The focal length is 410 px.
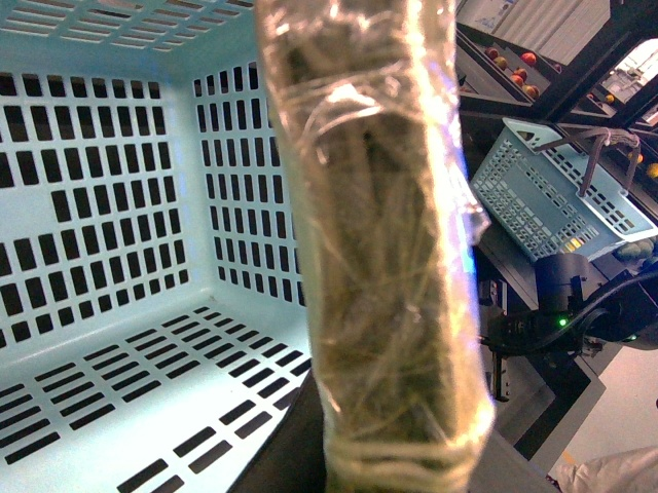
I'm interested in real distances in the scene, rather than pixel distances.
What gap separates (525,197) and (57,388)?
98.3 centimetres

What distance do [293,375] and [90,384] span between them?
5.22 inches

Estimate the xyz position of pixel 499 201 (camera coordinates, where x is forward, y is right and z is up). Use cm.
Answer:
(102.2, 42.5, 12.6)

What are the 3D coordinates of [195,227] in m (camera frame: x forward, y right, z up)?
(0.353, -0.114, 0.021)

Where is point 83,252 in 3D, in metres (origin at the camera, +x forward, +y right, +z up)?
(0.292, -0.176, 0.000)

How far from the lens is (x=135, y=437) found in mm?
236

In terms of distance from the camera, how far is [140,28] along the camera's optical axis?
9.40 inches

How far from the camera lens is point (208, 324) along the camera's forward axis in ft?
1.079

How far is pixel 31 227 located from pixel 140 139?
0.310ft

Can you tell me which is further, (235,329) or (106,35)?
(235,329)

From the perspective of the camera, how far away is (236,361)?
0.291 metres

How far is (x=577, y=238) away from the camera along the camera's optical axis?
888mm

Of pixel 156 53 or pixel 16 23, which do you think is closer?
pixel 16 23

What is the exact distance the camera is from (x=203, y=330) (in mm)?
321

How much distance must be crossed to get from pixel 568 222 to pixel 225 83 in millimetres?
860

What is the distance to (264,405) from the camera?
255 millimetres

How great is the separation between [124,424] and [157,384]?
0.032m

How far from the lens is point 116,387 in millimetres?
266

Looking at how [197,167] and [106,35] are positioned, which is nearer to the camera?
[106,35]

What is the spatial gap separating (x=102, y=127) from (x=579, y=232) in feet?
3.042

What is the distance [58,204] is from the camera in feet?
0.894
